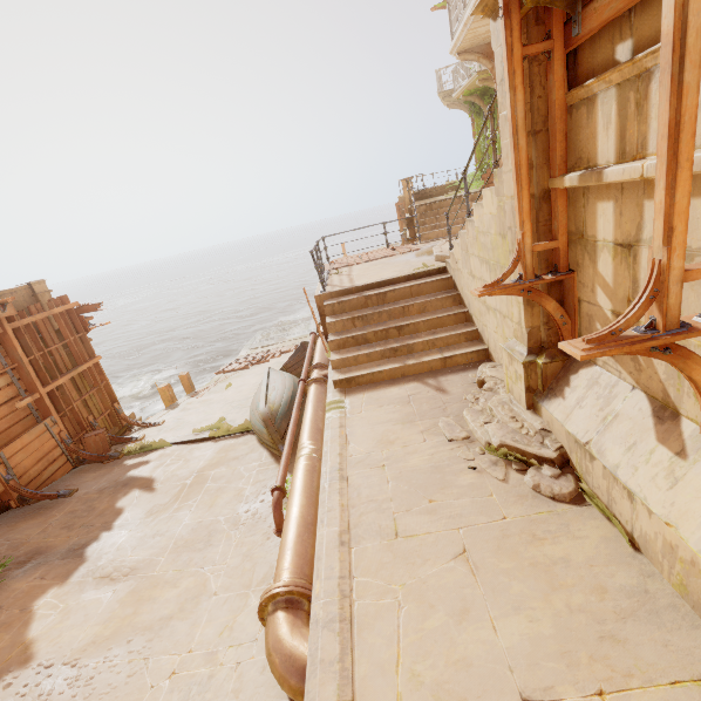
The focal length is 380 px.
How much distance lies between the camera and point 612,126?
2936mm

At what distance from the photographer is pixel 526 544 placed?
131 inches

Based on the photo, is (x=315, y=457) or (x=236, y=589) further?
(x=315, y=457)

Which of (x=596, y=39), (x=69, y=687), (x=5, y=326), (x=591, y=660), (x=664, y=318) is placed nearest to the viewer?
(x=664, y=318)

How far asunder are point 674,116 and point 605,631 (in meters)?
3.17

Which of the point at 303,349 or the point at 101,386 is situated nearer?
the point at 101,386

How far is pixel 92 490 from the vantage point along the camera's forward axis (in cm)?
875

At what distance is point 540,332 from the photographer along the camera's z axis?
4.39 m

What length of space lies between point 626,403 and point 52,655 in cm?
730

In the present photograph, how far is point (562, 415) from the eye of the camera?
157 inches

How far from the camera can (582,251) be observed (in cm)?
366

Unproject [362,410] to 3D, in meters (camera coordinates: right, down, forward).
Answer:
(0.20, 0.98, 6.10)

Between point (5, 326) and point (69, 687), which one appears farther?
point (5, 326)

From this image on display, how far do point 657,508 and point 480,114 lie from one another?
74.3ft

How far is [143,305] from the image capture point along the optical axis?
7822cm

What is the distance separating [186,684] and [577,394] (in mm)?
5377

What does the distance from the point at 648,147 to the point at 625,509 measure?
110 inches

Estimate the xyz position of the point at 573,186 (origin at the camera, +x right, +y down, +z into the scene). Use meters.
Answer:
(2.00, -1.47, 3.39)

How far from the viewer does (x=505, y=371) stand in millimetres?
5015

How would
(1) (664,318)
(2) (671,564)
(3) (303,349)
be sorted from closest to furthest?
1. (1) (664,318)
2. (2) (671,564)
3. (3) (303,349)

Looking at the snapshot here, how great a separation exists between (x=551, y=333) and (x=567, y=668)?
301cm

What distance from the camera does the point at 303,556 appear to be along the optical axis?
181 inches

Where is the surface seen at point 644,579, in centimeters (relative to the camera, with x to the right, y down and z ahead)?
(221, 172, 286)
